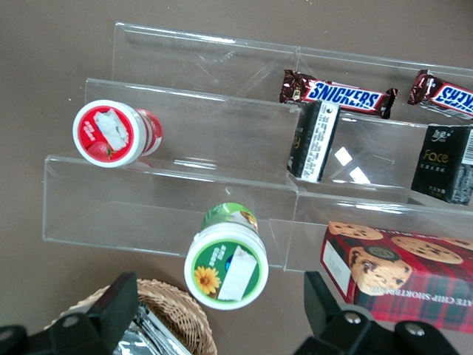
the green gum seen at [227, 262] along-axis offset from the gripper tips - 2.8 centimeters
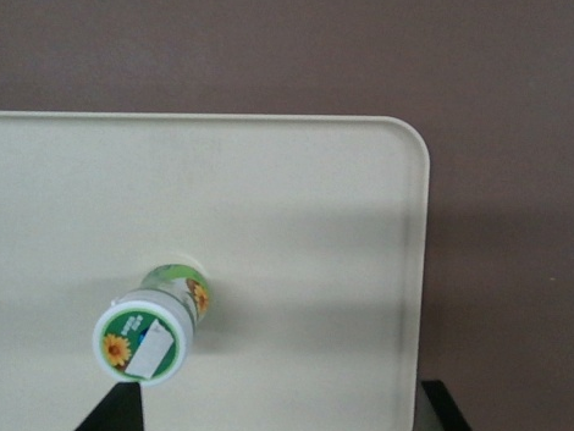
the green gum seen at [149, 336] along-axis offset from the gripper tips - 11.2 centimeters
